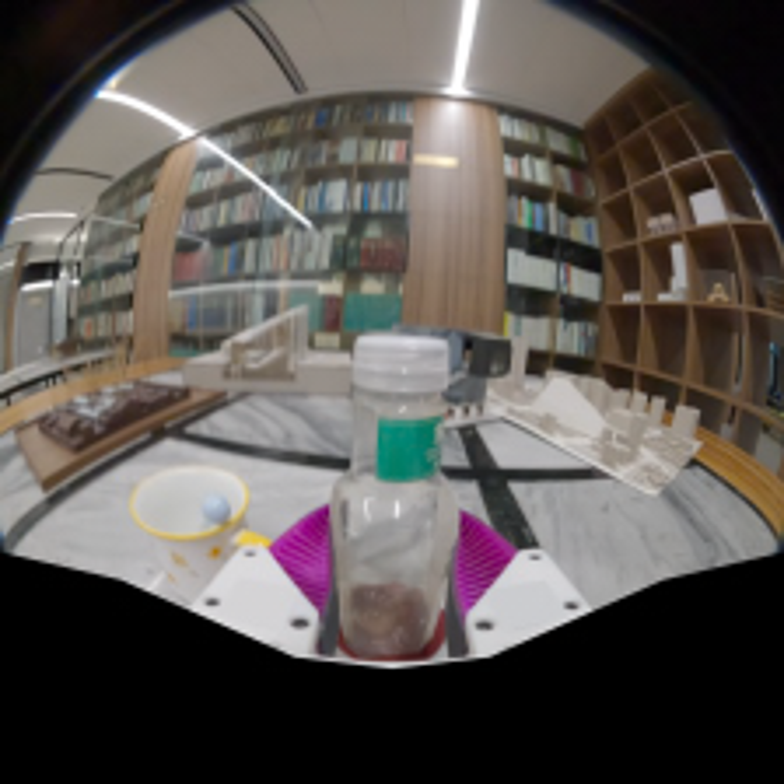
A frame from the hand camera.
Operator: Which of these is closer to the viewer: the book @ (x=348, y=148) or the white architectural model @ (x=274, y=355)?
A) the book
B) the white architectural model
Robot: B
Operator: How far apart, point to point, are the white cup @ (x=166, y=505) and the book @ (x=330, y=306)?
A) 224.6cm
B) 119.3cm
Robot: A
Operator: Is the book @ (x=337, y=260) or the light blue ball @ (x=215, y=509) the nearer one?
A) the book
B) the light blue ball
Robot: B
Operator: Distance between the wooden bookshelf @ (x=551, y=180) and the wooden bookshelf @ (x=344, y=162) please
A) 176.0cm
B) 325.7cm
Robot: A
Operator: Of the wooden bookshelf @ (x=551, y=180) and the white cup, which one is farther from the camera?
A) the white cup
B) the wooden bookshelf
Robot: B
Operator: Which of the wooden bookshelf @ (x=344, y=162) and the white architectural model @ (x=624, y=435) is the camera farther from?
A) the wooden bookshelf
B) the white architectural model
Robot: A
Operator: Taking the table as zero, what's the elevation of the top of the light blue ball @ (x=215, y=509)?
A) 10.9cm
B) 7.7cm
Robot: A
